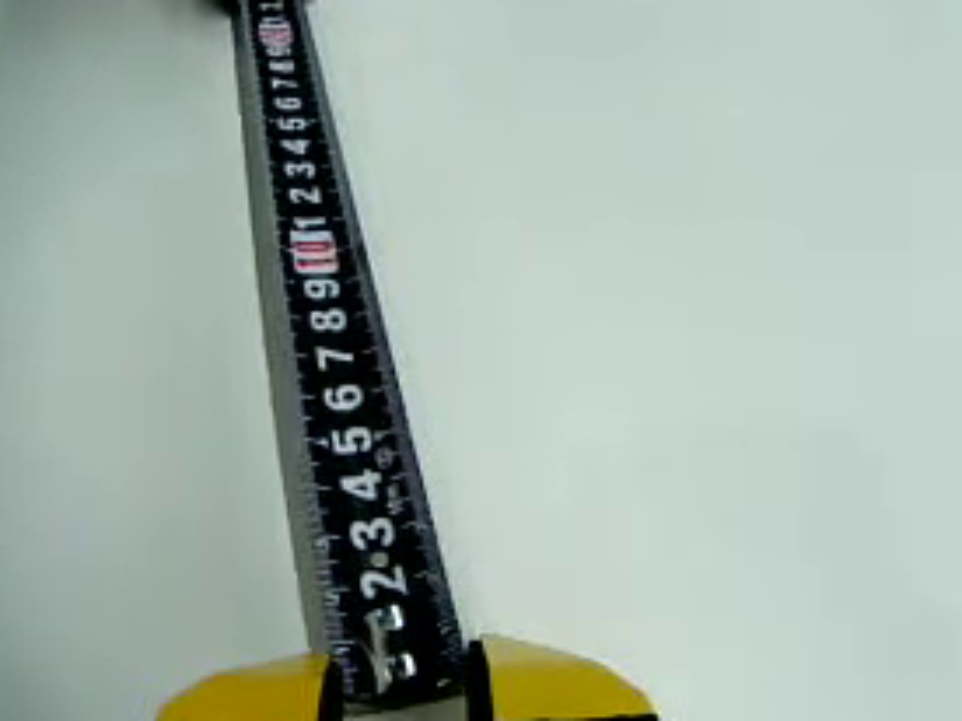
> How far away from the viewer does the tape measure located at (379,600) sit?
4.8 inches
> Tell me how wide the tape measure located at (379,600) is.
1.0 inches
